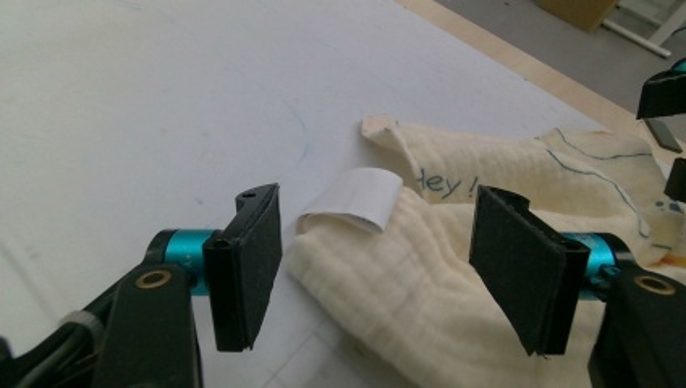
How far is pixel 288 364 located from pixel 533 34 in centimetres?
250.3

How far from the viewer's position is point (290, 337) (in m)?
0.122

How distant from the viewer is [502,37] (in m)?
1.958

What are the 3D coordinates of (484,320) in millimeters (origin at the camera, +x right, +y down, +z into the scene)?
(40, 36, 98)

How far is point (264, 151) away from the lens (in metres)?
0.172

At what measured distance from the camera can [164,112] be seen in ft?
0.566

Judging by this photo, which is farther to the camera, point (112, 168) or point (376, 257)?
point (112, 168)

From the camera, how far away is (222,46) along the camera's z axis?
0.218m

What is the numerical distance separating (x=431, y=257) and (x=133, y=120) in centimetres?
14.8

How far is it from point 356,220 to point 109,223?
9.4 cm

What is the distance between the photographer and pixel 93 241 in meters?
0.126

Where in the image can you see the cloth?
(452, 274)

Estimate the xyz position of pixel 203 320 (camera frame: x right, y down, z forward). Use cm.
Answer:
(-3.9, 3.6, 9.9)

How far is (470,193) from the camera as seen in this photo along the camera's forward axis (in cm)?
18.2

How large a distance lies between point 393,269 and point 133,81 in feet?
0.543

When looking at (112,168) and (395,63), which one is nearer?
(112,168)

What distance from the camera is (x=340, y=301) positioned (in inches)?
4.84

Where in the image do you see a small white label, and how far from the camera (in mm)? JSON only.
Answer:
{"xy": [356, 196], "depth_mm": 123}

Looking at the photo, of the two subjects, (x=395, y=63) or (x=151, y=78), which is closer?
(x=151, y=78)
